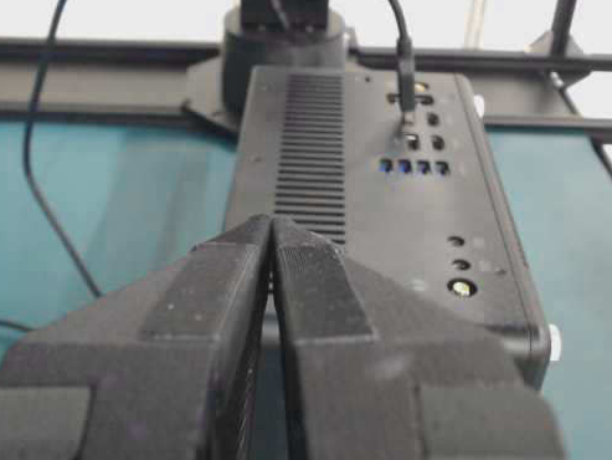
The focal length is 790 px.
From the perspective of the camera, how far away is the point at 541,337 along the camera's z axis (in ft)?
0.90

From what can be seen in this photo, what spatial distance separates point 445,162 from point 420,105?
0.06 m

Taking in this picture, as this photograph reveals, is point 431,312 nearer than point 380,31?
Yes

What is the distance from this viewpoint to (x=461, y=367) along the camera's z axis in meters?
0.07

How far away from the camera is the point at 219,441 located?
0.07 m

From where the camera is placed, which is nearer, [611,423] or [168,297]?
[168,297]

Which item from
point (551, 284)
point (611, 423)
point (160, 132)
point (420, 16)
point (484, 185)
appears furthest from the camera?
point (420, 16)

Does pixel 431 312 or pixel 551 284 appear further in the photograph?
pixel 551 284

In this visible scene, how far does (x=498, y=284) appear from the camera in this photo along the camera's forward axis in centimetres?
29.4

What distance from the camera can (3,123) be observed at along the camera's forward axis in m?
0.74

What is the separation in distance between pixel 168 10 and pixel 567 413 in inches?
29.78

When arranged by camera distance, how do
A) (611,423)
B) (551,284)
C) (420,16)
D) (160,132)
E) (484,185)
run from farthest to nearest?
(420,16), (160,132), (551,284), (611,423), (484,185)

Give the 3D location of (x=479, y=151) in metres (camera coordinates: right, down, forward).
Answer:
(0.084, -0.038, 0.384)

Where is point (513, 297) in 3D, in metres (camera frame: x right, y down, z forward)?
(0.075, 0.024, 0.288)

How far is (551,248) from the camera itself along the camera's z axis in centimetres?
62.9

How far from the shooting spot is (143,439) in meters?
0.06

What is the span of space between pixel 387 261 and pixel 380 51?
0.61m

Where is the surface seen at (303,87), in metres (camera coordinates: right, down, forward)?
(-0.001, -0.081, 0.448)

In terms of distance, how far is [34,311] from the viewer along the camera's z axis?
1.710 feet

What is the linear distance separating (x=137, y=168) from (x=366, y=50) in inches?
12.55

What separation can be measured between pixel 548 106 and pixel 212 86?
35.5 cm

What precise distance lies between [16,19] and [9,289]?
2.015 feet

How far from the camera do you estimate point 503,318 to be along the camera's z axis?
278 mm
